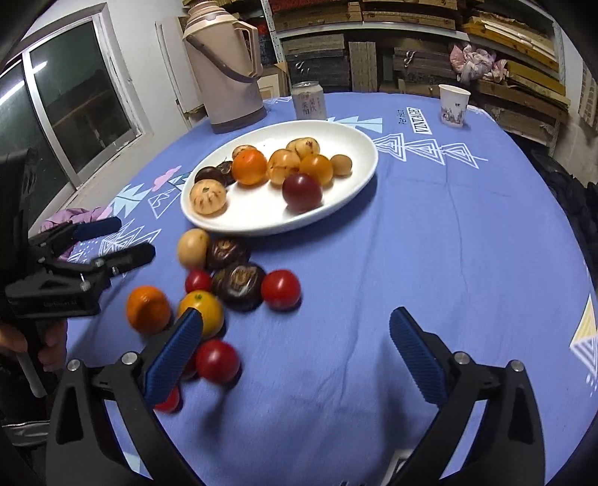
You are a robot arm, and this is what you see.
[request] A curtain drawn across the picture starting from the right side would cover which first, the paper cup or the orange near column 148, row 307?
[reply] the paper cup
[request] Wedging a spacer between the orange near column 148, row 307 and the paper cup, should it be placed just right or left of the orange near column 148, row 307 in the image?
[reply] right
